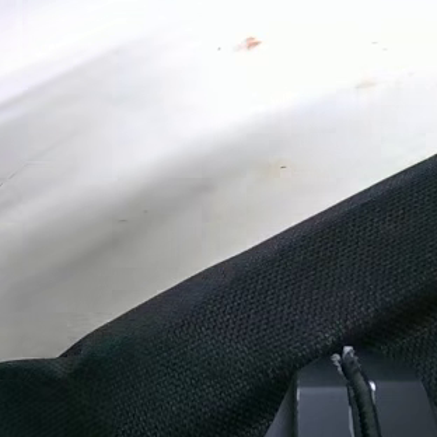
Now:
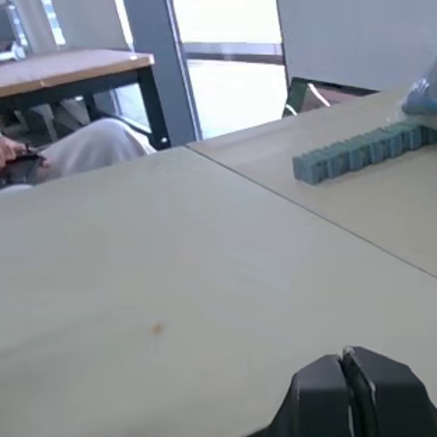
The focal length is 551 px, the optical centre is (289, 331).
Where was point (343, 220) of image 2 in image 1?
out of view
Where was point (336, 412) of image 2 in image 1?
on the gripper
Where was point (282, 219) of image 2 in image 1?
out of view
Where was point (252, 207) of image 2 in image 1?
out of view
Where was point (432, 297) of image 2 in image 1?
out of view
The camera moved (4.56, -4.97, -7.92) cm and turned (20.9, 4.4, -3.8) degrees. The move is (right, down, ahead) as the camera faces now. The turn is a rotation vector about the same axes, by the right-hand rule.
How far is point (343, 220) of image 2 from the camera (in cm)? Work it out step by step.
Same point in image 1: out of view, so can't triangulate
Depth by eye ≈ 42.8 cm
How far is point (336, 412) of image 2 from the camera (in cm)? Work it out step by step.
Same point in image 1: it moves with the camera, so can't triangulate
Depth by eye ≈ 7.1 cm
